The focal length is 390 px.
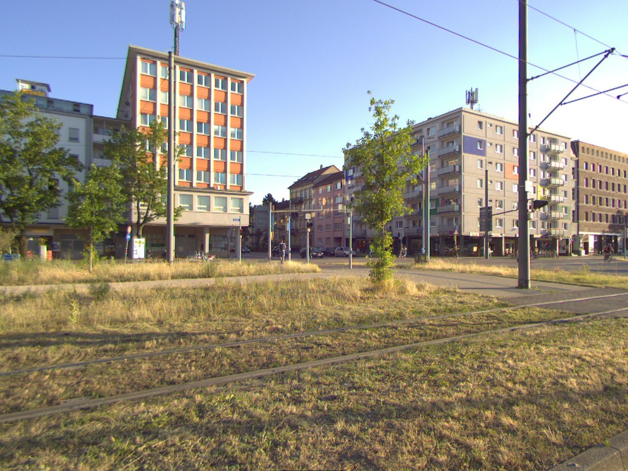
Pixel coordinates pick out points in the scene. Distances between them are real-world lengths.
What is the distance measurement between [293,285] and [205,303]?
406 cm

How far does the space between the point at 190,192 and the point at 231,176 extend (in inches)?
227

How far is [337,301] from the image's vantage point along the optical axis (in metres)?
9.73

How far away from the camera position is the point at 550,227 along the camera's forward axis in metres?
66.5

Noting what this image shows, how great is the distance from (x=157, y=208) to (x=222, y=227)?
17.7m

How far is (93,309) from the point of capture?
817 centimetres

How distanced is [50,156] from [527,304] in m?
38.0

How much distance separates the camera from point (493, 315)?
8.02 m

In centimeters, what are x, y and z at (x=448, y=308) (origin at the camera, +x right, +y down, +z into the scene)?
(318, 166, 914)

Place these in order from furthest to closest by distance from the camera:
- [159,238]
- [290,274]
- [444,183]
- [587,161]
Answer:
[587,161], [444,183], [159,238], [290,274]

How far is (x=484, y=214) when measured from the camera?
52878 millimetres

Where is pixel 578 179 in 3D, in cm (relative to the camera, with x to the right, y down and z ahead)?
(4958, -997, 7264)

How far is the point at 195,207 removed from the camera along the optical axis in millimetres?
45872

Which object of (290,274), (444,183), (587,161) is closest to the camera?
(290,274)

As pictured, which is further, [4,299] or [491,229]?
[491,229]

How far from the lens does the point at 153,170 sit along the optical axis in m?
38.3

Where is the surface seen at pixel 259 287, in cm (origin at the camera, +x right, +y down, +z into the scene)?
(-175, 160, 1232)

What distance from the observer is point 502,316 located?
26.3 feet

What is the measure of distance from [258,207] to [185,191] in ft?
31.7

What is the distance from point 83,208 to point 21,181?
25917mm

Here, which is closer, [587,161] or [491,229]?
[491,229]

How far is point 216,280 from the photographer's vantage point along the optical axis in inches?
506
